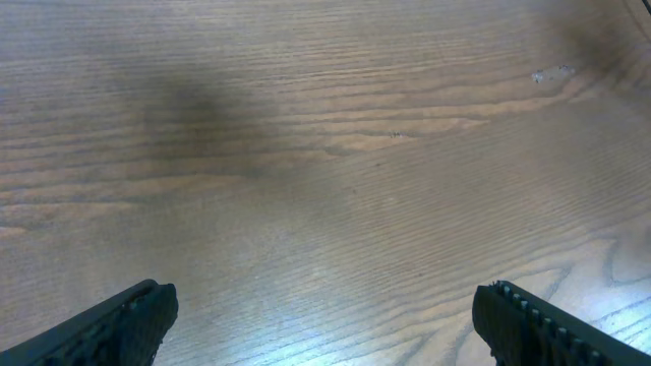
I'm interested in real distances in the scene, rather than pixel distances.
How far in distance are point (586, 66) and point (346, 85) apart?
37.3cm

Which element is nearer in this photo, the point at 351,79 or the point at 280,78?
the point at 280,78

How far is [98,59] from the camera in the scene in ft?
0.93

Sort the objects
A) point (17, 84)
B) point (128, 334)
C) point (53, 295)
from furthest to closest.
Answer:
point (17, 84), point (53, 295), point (128, 334)

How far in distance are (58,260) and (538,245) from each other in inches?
17.45

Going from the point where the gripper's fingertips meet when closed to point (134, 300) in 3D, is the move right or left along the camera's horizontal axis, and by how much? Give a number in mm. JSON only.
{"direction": "left", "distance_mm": 45}

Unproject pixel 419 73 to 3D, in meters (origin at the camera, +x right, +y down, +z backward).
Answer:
(0.105, -0.126, -0.377)

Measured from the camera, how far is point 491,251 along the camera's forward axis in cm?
34.0

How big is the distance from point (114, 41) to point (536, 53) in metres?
0.50

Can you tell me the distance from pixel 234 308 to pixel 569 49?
1.794ft

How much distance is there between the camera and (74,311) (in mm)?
232

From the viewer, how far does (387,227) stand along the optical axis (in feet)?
1.04

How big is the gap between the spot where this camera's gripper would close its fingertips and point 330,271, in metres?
0.20

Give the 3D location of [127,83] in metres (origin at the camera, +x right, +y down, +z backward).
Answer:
(-0.174, -0.087, -0.285)

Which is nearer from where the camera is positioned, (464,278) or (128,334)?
(128,334)

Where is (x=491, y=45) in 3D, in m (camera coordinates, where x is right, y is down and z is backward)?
(0.212, -0.179, -0.423)

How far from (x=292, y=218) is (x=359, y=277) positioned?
80mm

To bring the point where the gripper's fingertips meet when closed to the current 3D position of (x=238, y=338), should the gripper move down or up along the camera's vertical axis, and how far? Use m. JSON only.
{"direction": "down", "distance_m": 0.087}

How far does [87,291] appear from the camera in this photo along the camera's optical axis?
238 millimetres

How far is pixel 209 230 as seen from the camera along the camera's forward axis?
272mm

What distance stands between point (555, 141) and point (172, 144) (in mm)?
436

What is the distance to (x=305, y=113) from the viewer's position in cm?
32.4

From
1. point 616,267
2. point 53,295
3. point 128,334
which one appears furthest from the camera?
point 616,267

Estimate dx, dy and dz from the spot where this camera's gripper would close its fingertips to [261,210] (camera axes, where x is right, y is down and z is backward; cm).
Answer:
(-5.6, -1.0, -19.2)

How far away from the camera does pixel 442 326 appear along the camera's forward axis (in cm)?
30.4

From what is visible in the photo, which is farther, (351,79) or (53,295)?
(351,79)

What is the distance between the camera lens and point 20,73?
26.4 centimetres
